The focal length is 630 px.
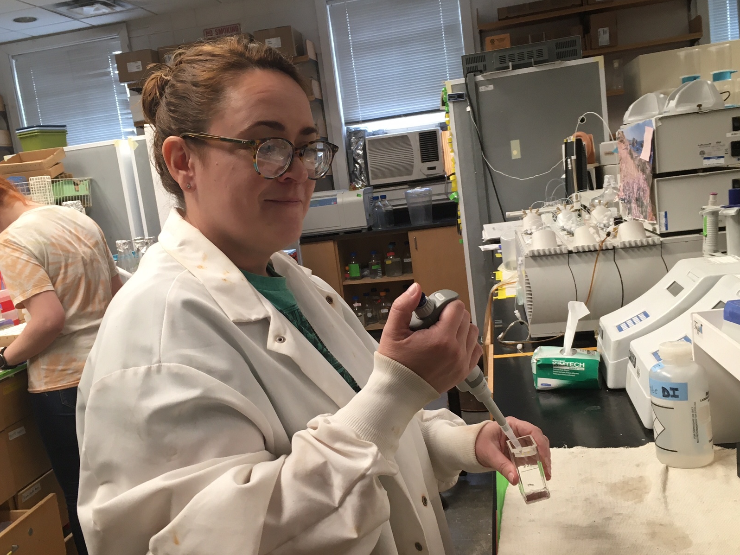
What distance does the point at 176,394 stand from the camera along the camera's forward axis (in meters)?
0.66

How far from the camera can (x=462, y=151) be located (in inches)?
149

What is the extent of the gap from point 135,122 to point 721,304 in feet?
16.3

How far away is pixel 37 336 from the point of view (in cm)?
197

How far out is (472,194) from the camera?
151 inches

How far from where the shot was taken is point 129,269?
3861 millimetres

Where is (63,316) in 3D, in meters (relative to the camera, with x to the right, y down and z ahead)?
(-1.00, 0.13, 2.01)

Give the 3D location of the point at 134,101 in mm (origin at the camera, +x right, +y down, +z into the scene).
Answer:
(-2048, -1523, 5439)

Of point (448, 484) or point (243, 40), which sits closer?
point (243, 40)

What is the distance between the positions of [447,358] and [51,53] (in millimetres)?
6268

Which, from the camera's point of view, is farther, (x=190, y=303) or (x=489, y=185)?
(x=489, y=185)

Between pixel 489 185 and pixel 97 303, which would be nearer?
pixel 97 303

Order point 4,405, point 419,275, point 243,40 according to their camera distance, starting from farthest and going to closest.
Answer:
1. point 419,275
2. point 4,405
3. point 243,40

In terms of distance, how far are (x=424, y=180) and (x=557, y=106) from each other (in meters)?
1.48

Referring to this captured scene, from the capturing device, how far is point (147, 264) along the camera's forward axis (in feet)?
2.73

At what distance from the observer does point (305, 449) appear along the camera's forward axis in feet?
2.16

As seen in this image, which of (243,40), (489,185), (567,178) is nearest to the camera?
(243,40)

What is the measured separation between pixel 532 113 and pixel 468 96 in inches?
15.1

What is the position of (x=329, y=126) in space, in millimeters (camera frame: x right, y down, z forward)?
(-357, -1307, 5526)

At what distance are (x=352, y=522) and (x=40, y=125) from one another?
17.7 ft

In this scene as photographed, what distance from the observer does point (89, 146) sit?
417 centimetres

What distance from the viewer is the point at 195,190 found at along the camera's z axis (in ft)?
2.87

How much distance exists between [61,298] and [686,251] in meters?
1.89
